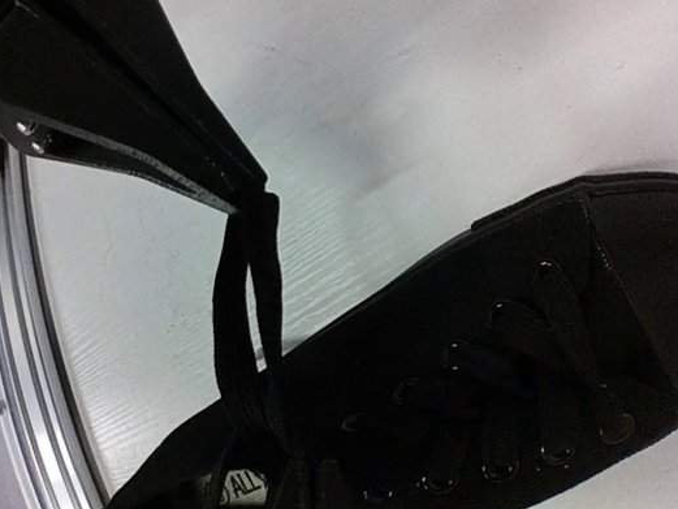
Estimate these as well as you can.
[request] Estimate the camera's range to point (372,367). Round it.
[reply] 13 cm.
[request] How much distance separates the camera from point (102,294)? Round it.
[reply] 23 cm.
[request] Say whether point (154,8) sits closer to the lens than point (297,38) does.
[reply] Yes.
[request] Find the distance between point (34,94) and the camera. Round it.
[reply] 7 cm.
